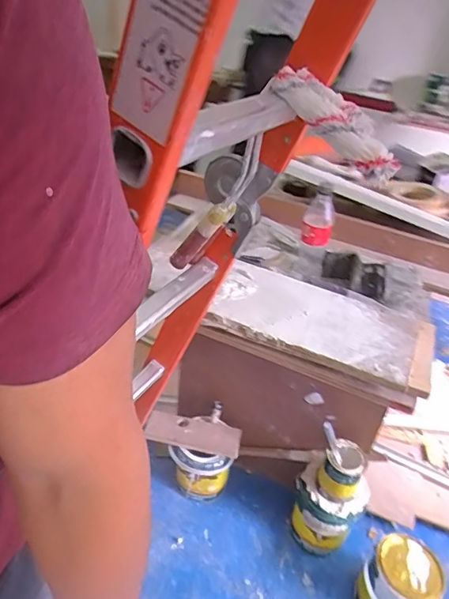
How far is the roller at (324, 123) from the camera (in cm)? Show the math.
Opposite edges: (169, 262), (398, 162)
Actual size ≈ 31.7 cm
Size in pixels = sqrt((398 - 169)^2 + (262 - 162)^2) = 250 px
Focal length ≈ 460 px
Distance from the camera = focal length * actual size / size in pixels = 460 * 31.7 / 250 = 58.3 cm
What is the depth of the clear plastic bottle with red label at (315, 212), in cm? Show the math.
Opposite edges: (324, 185), (313, 247)
Actual size ≈ 13.6 cm
Size in pixels = sqrt((324 - 313)^2 + (247 - 185)^2) = 63 px
Distance from the camera = focal length * actual size / size in pixels = 460 * 13.6 / 63 = 99.3 cm
